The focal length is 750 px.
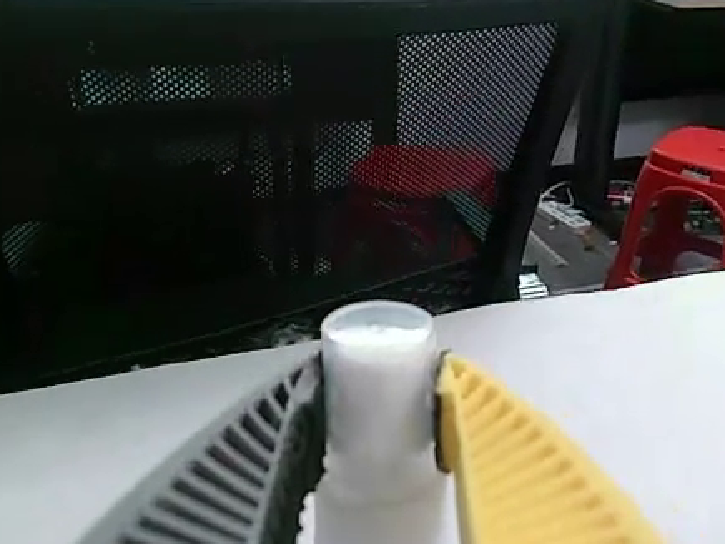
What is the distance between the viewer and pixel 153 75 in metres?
0.43

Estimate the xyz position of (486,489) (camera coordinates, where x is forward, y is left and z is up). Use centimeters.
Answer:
(10.0, -1.6, -2.8)

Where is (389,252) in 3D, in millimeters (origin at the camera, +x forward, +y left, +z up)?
(565, -21, 15)

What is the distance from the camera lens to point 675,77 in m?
2.04

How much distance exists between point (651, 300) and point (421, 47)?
214mm

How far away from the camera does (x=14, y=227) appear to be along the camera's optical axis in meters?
0.50

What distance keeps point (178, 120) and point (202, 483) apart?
391 millimetres

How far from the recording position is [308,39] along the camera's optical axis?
0.41m

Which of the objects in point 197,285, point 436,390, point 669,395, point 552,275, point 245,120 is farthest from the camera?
point 552,275

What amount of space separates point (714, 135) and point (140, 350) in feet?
4.92

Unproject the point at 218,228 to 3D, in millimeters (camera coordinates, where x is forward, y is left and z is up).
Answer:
(525, 100, 30)

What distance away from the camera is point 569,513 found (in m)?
0.09

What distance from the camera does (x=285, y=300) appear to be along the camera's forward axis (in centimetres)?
56.7

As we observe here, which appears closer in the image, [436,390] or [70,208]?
[436,390]

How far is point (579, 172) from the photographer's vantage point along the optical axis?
219.8cm

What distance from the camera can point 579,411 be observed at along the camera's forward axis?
0.38m

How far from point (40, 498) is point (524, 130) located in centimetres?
37.5

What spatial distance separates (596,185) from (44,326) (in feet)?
6.08

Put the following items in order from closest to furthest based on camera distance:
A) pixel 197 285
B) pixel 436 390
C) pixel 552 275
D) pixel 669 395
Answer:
1. pixel 436 390
2. pixel 669 395
3. pixel 197 285
4. pixel 552 275

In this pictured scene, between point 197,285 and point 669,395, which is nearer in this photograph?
point 669,395

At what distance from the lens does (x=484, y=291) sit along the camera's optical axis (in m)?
0.62

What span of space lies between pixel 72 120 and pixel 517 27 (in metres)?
0.27
